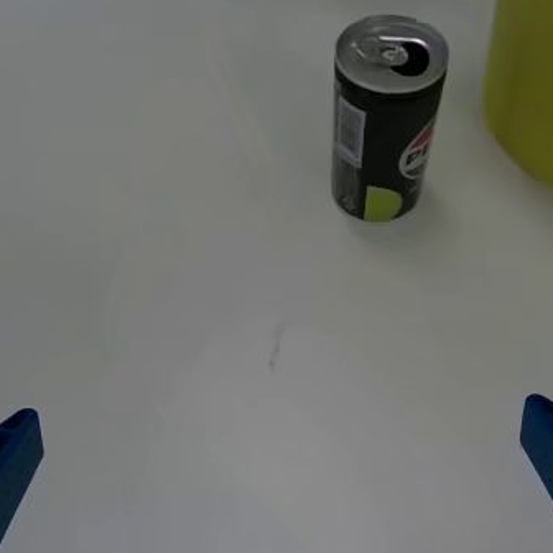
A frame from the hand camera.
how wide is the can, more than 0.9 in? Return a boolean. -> True
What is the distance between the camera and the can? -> Around 11.2 in.
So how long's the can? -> Around 4.3 in.
